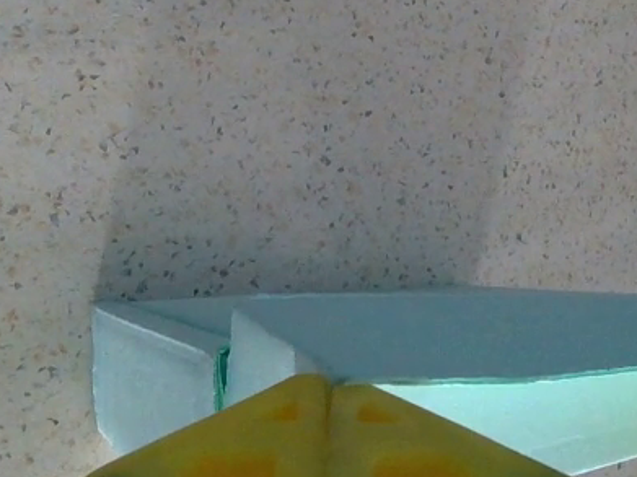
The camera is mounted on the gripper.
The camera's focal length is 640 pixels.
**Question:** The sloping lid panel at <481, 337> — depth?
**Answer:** 143 mm

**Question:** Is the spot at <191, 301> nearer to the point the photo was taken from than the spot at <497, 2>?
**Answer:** yes

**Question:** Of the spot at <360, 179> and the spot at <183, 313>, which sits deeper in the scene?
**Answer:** the spot at <360, 179>

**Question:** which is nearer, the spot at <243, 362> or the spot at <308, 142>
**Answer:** the spot at <243, 362>

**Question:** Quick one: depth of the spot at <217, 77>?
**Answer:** 222 mm

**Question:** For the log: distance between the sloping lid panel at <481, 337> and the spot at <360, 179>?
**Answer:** 122 mm

